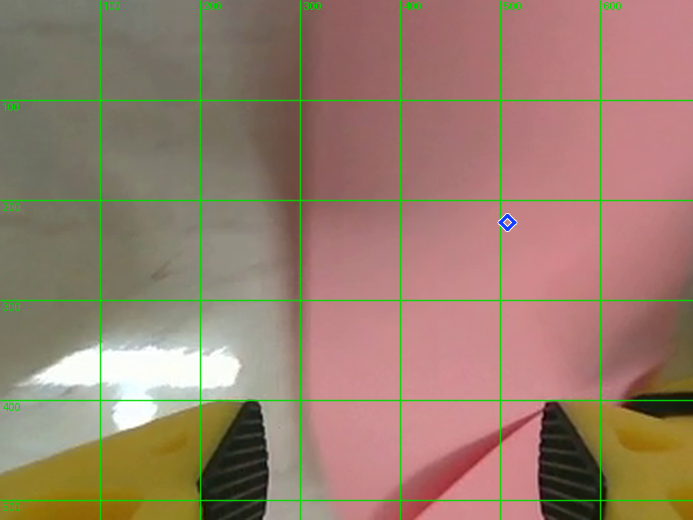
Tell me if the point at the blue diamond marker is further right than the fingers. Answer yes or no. yes
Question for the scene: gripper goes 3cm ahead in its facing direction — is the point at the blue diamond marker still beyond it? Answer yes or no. yes
